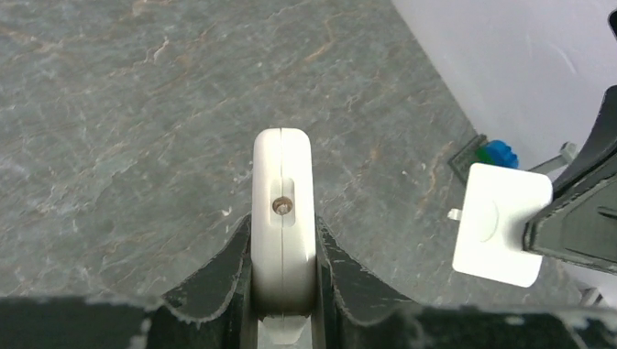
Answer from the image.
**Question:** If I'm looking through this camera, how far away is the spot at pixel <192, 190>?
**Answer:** 411 millimetres.

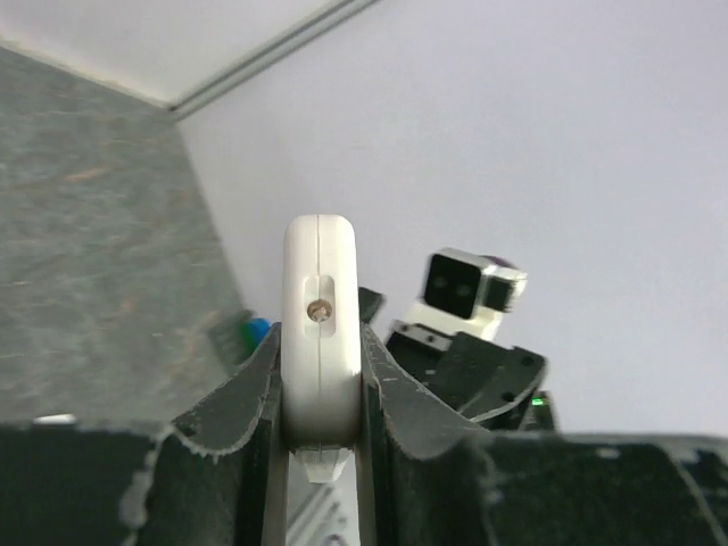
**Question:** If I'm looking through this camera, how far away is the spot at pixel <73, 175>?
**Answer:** 576 millimetres.

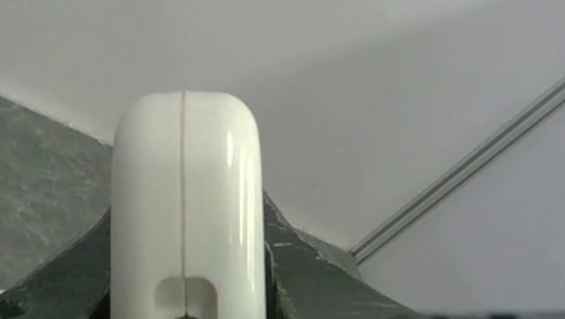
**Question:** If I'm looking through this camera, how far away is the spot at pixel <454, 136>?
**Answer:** 1149 millimetres.

